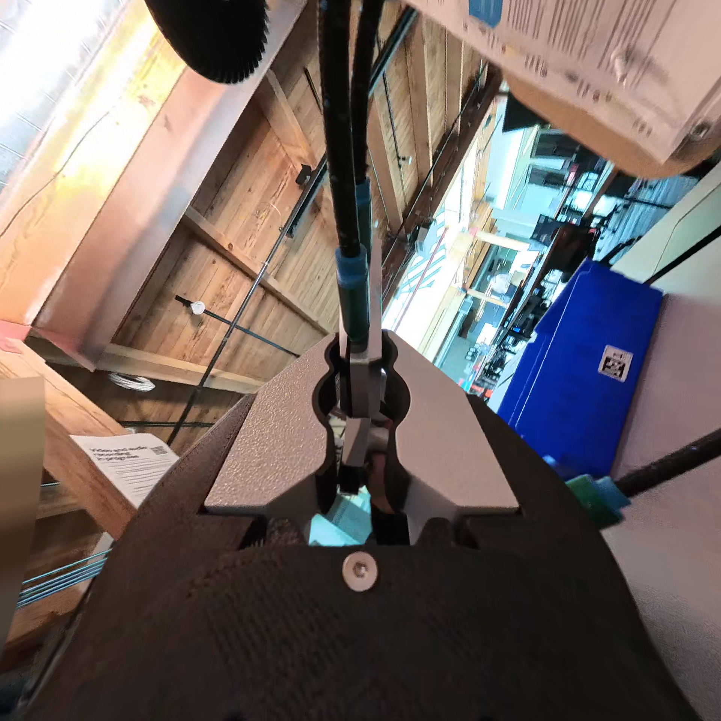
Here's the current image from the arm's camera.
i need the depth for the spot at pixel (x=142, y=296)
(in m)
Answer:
2.478 meters.
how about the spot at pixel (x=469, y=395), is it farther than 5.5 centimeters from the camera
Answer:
Yes.
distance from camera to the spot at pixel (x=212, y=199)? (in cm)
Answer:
265.4 centimeters.
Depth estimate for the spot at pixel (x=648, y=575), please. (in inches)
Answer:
8.8 inches.
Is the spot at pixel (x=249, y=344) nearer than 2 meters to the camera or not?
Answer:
No.
